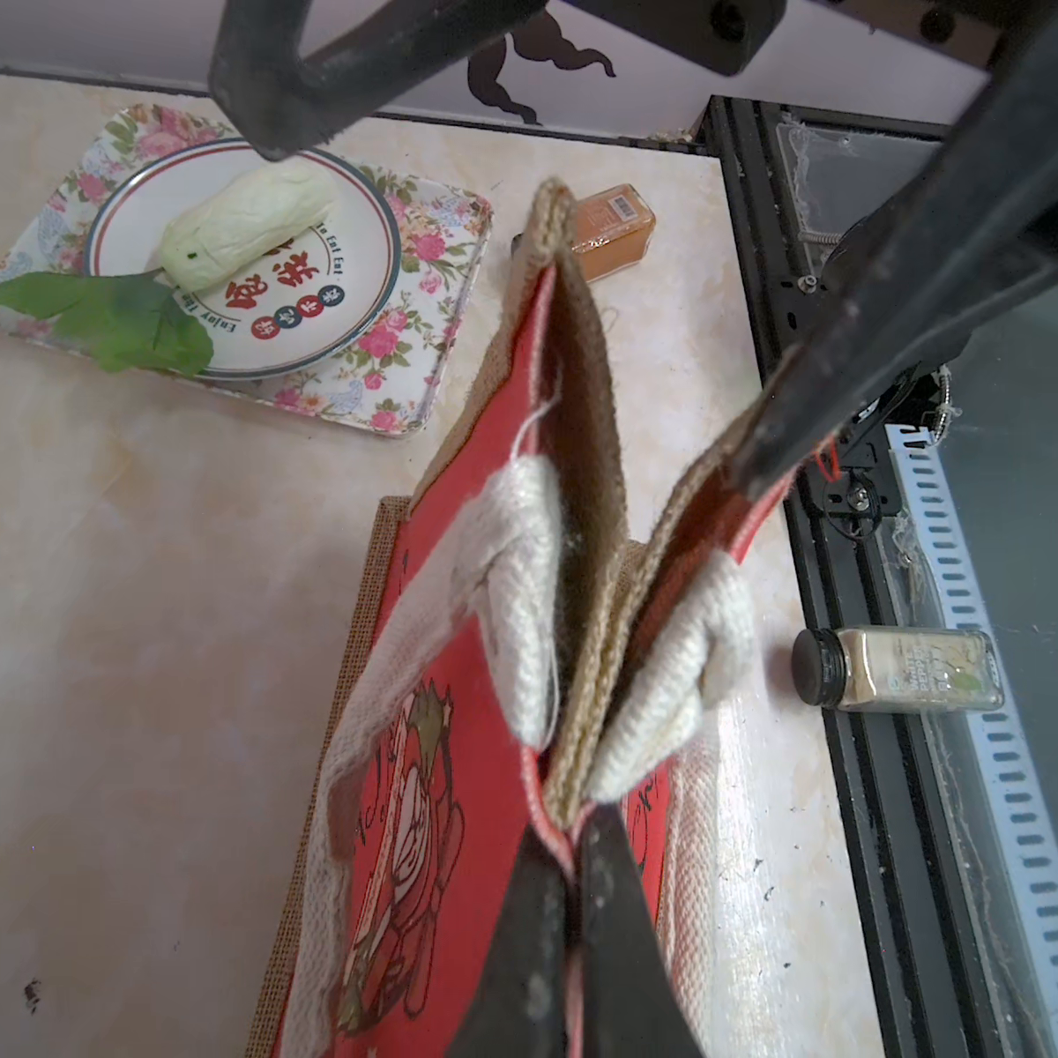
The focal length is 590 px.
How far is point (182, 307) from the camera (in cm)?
39.9
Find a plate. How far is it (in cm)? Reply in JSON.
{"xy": [301, 302], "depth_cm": 41.3}
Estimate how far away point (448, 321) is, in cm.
43.3
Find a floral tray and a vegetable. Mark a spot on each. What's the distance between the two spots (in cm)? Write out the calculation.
Floral tray: pixel (371, 387), depth: about 40.3 cm
Vegetable: pixel (277, 200), depth: about 39.6 cm
Offset across the image: about 13.1 cm
Depth offset = 40.3 - 39.6 = 0.7 cm
Straight-line distance = sqrt(offset across the image^2 + depth offset^2) = sqrt(13.1^2 + 0.7^2) = 13.1 cm
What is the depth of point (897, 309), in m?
0.07
